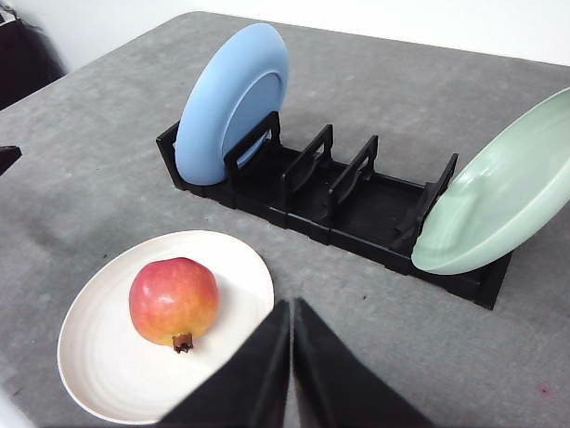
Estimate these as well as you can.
**From this vantage point, how far off is the point at 514,98?**
roughly 60.0 centimetres

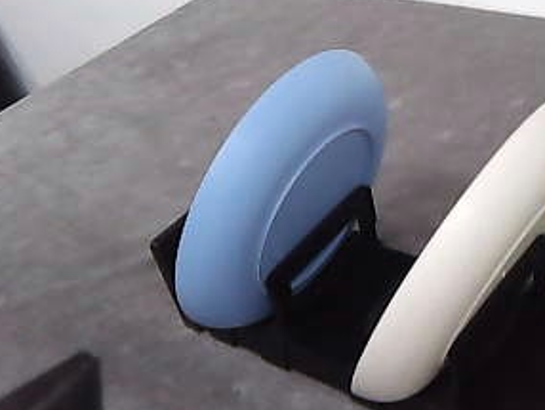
**From this vantage point, how far off is the point at 115,386?**
roughly 60.4 centimetres

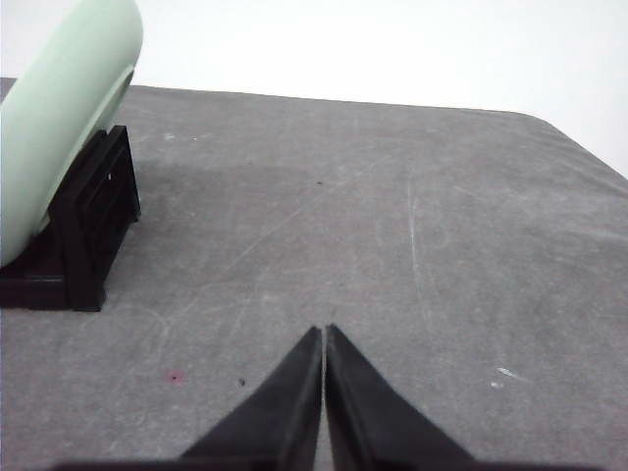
**From this vantage point, how far off is the point at 589,44?**
roughly 66.4 centimetres

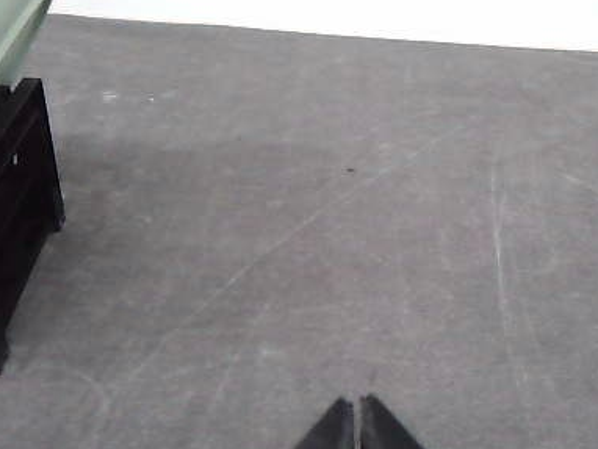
**From this vantage point, how far off is the point at 597,152?**
roughly 50.3 centimetres

